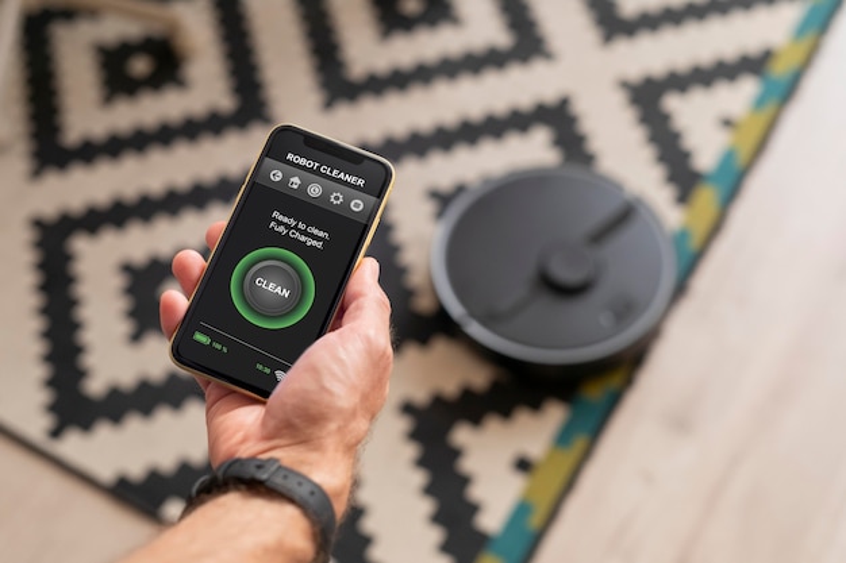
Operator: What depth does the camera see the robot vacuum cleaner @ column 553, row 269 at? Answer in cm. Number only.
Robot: 223
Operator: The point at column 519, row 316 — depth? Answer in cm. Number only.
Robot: 221
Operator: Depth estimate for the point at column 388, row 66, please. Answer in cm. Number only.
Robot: 258
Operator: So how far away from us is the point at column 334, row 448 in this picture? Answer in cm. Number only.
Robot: 145
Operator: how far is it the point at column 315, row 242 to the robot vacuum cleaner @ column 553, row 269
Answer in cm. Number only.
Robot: 74
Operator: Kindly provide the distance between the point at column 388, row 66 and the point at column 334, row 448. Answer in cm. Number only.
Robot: 124
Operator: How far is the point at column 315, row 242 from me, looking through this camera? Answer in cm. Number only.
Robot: 155
